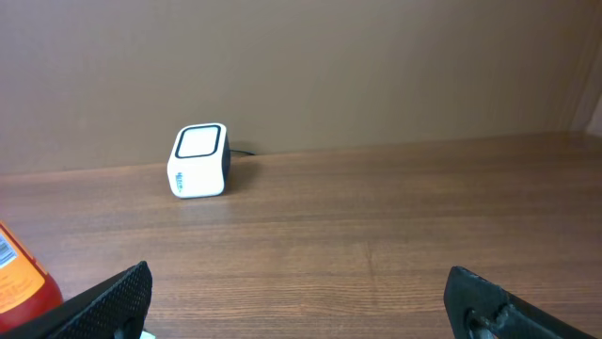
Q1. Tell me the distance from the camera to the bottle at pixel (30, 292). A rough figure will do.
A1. 27 cm

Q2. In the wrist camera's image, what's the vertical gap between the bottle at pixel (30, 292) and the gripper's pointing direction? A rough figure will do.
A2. Down by 14 cm

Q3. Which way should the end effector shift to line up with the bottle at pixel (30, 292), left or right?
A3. Left

